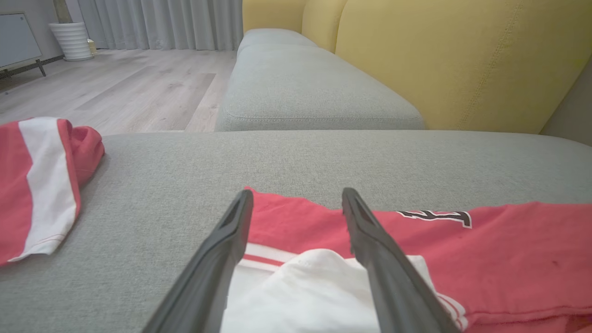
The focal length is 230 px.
Q: What's the spatial distance between the spot at pixel column 218, row 95 and the spot at pixel column 354, row 228 (inches)?
A: About 69.6 inches
Q: What's the camera depth reading for the spot at pixel column 526, row 182 (inches)?
A: About 11.0 inches
Q: Give the depth of the yellow backrest at column 463, row 60 relative to the camera. In inches, please.
A: About 21.1 inches
Q: Looking at this photo, would you say the spot at pixel column 239, row 308 is nearer to the camera than the spot at pixel column 218, row 95? True or false?
A: True
